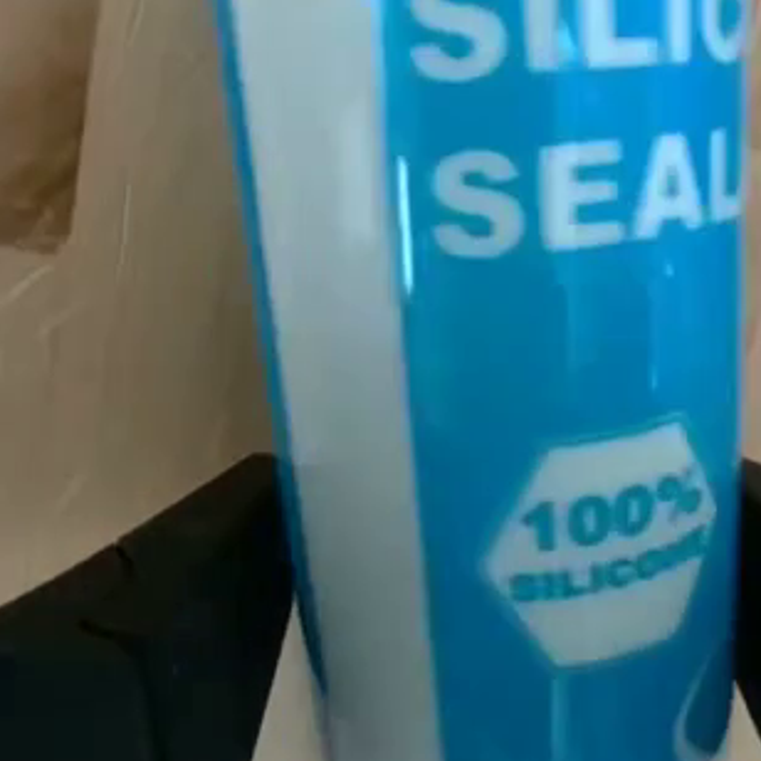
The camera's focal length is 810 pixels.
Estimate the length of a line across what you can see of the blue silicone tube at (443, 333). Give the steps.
True span ≈ 4.2 cm
Edge pixels: (260, 333), (739, 333)
Apparent span = 739 - 260 = 479 px
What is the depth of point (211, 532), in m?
0.078
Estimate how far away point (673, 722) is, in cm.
7.3
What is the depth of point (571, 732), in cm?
6.9
